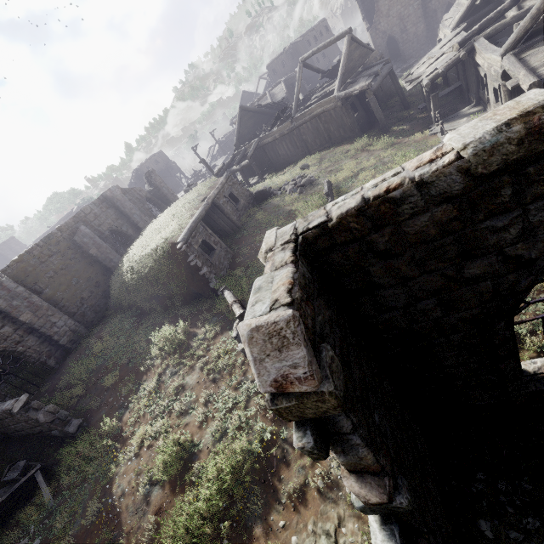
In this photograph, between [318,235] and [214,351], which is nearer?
[318,235]

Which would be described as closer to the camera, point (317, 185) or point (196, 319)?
point (196, 319)

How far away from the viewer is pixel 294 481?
603 centimetres

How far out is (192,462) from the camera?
7.20 m

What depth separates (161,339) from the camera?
11.2 metres

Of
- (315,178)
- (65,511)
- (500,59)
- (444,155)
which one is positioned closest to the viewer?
(444,155)

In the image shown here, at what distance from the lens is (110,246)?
1841 cm

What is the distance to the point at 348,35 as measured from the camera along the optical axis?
20.6 metres

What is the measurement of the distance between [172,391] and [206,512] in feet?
13.4

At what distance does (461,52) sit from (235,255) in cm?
1613

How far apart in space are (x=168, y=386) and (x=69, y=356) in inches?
286

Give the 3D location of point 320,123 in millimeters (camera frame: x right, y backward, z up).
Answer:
(3987, -22188, 12099)

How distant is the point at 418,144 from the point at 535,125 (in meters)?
17.4

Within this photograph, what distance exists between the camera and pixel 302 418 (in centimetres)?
230

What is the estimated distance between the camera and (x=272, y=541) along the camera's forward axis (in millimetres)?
5402

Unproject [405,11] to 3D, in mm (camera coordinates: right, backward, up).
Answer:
(16384, -33500, 32087)

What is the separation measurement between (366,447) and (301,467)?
4.69 metres

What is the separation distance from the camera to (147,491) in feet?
23.0

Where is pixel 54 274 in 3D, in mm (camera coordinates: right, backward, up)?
(-11871, -14867, -116)

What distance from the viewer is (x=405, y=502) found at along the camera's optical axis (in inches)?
102

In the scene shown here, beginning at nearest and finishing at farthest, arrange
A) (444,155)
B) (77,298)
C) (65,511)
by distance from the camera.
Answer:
(444,155) → (65,511) → (77,298)

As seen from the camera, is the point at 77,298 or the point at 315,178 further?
the point at 315,178

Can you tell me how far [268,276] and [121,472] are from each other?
28.5 feet
